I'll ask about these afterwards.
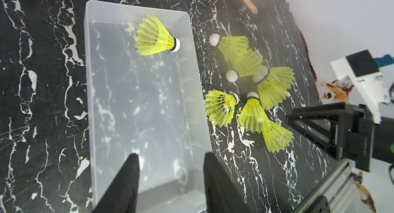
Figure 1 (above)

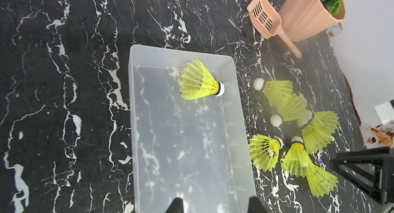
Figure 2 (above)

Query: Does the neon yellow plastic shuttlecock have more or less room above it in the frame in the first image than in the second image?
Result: less
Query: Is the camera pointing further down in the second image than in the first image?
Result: no
